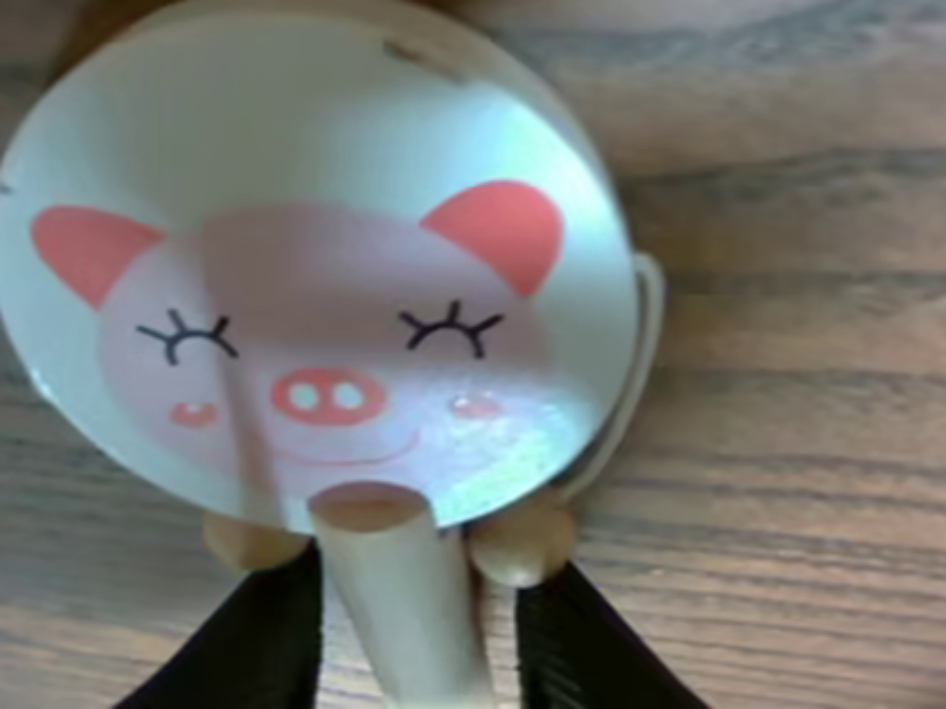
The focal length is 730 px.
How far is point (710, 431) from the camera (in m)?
0.081
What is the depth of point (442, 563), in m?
0.080
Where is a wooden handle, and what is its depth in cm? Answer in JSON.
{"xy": [397, 566], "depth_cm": 7.7}
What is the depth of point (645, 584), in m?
0.102
